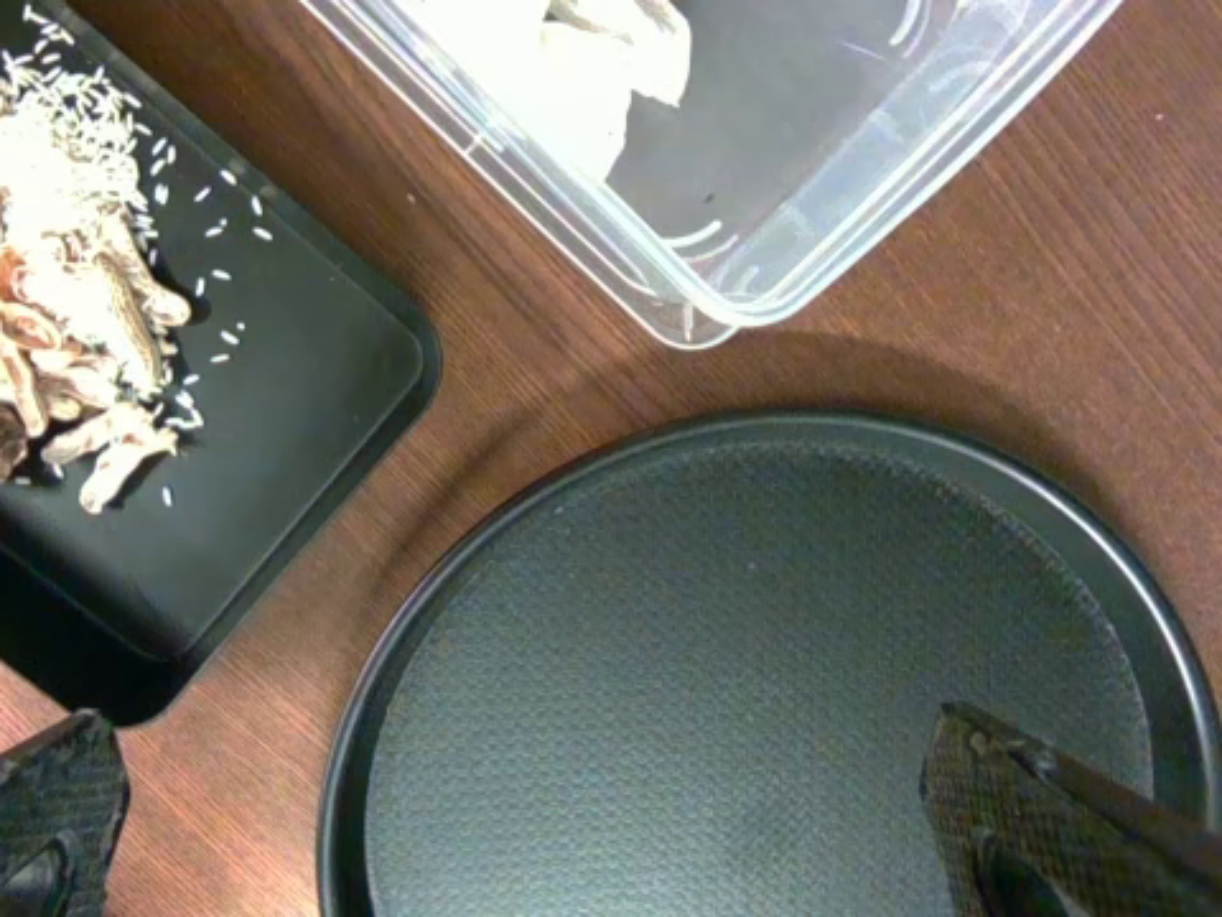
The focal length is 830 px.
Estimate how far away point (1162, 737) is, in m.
0.339
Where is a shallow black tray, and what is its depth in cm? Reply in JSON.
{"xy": [108, 597], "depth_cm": 32.1}
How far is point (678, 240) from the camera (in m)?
0.307
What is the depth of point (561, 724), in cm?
33.5
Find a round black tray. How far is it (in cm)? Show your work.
Pixel: (673, 658)
Edges: (366, 666), (1194, 661)
Span in pixels = sqrt((1194 - 366)^2 + (666 - 661)^2) = 828 px
Real span: about 32.5 cm
Depth = focal length * real span / span in pixels = 830 * 32.5 / 828 = 32.6 cm
